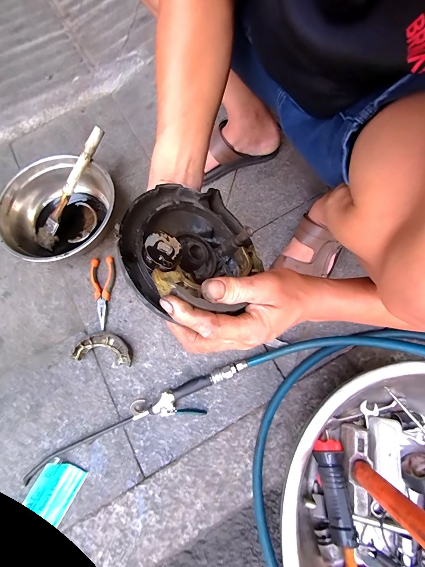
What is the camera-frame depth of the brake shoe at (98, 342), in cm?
51.6
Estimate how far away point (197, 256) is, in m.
0.237
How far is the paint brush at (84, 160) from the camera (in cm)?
57.3
